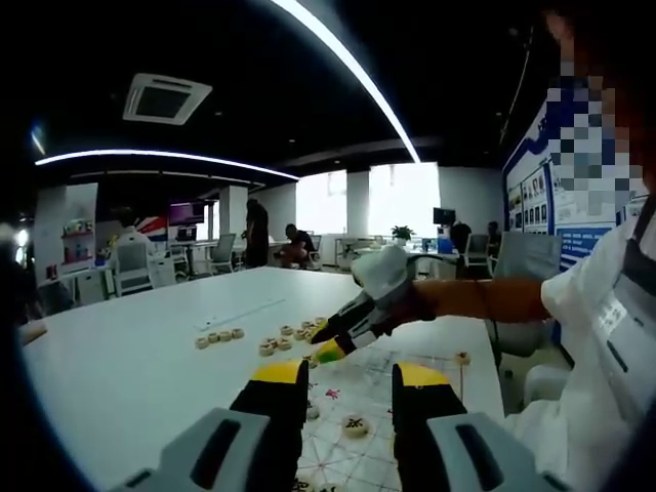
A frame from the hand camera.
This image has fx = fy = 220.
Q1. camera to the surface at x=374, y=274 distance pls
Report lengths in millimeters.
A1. roughly 290 millimeters

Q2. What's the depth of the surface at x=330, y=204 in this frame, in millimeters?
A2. roughly 5369 millimeters

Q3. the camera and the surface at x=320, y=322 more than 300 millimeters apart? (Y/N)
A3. Y

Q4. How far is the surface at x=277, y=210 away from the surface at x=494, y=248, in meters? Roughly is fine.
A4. roughly 5.60 meters

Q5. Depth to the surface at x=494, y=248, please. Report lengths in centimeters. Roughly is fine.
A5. roughly 301 centimeters

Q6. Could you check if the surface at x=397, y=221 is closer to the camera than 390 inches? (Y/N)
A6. Y

